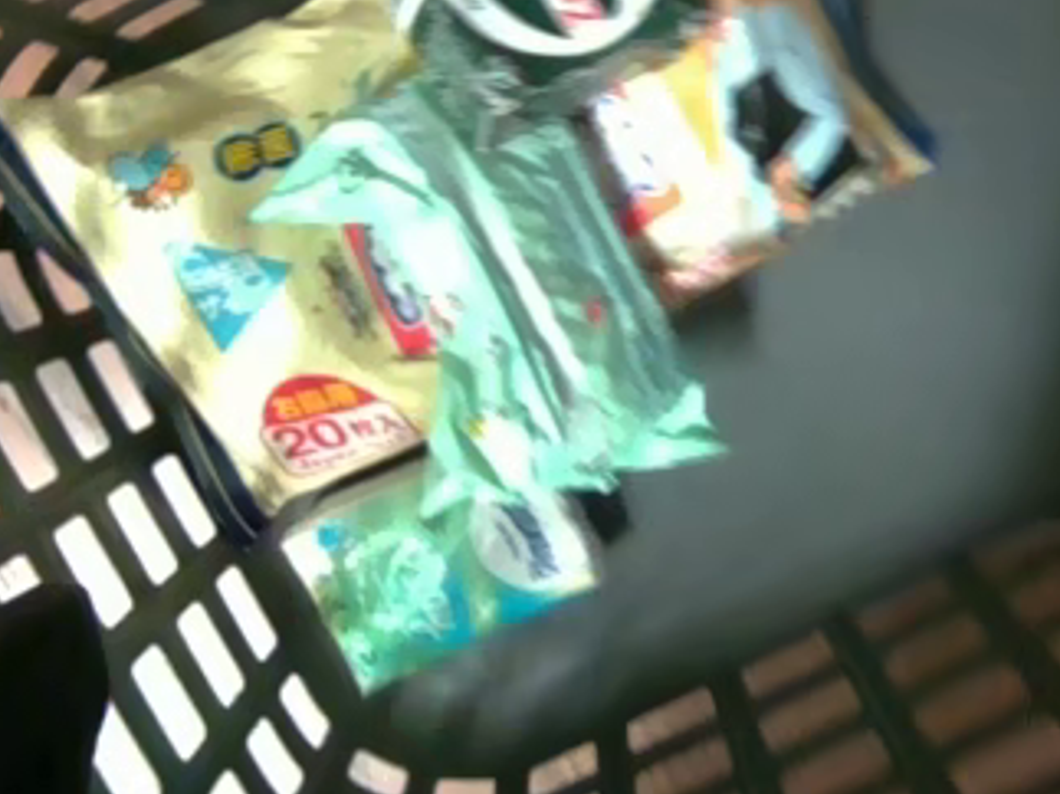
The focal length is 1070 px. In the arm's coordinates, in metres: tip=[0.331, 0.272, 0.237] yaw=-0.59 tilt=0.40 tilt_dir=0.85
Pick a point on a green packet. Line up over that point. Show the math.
Green packet: at (569, 405)
Going straight down, the gripper lands at: (568, 382)
Error right in the picture: about 0.001 m
Error up in the picture: about -0.004 m
Picture right, in the arm's axes = (cos(yaw), sin(yaw)) = (cos(-0.59), sin(-0.59)) = (0.831, -0.556)
Picture up, in the arm's axes = (-sin(yaw), cos(yaw)) = (0.556, 0.831)
Move = error right * picture right + error up * picture up = 0.001 * (0.831, -0.556) + (-0.004) * (0.556, 0.831) = (-0.001, -0.004) m
Target = tip + move = (0.331, 0.272) + (-0.001, -0.004) = (0.330, 0.268) m
Distance to move = sqrt((-0.001)^2 + (-0.004)^2) = 0.004 m
Lined up before the move (within 0.02 m)? 0.004 < 0.02, so yes
